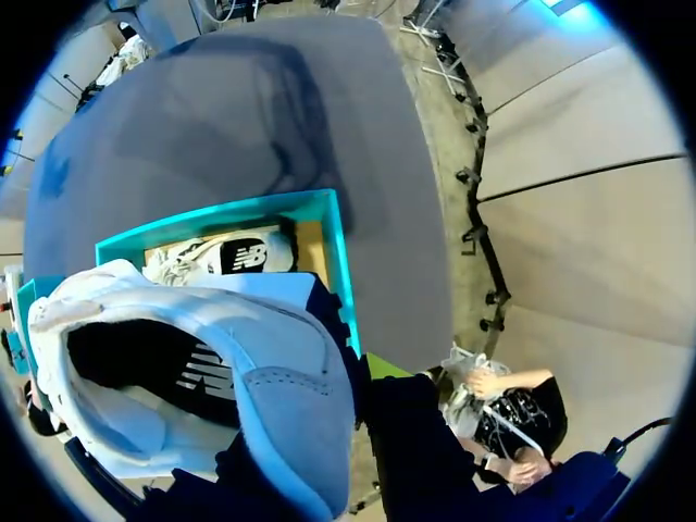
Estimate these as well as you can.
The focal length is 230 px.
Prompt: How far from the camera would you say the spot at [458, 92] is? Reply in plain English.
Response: The spot at [458, 92] lies at roughly 1277 mm from the camera.

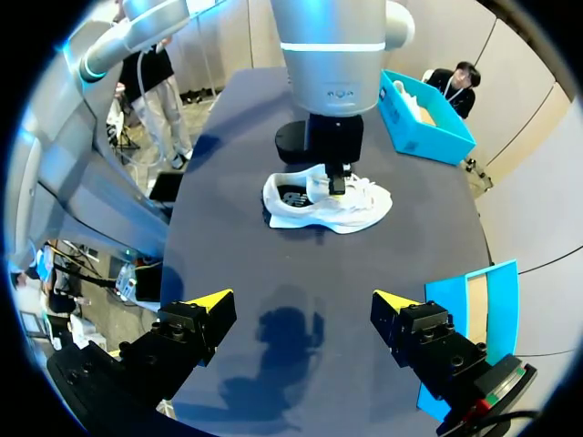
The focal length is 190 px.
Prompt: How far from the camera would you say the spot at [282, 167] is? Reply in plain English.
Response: The spot at [282, 167] lies at roughly 484 mm from the camera.

